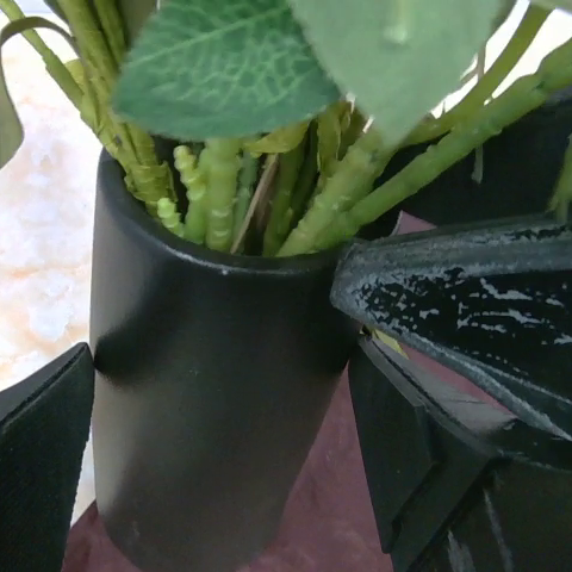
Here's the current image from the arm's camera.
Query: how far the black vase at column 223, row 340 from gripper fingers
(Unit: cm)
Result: 4.6
